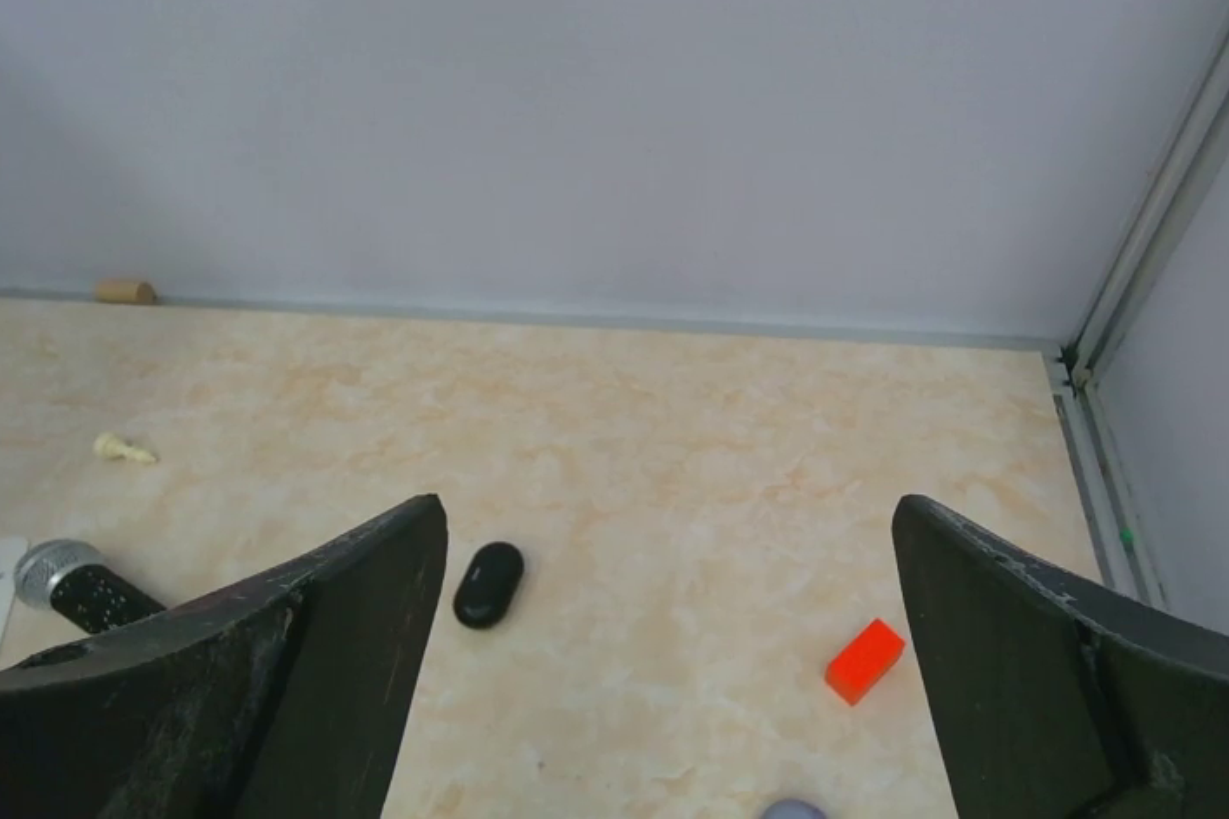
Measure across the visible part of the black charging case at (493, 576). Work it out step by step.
Actual size ≈ 6.5 cm
Edges: (468, 627), (510, 543)
Size in pixels = √((510 - 468)² + (627 - 543)²) = 94 px
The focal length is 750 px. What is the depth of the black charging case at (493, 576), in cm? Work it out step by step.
Depth = focal length · actual size / size in pixels = 750 · 6.5 / 94 = 51.9 cm
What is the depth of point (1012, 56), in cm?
53.5
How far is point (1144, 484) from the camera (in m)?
0.617
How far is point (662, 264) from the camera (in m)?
0.712
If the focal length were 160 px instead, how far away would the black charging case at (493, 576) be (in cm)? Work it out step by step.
Depth = focal length · actual size / size in pixels = 160 · 6.5 / 94 = 11.1 cm
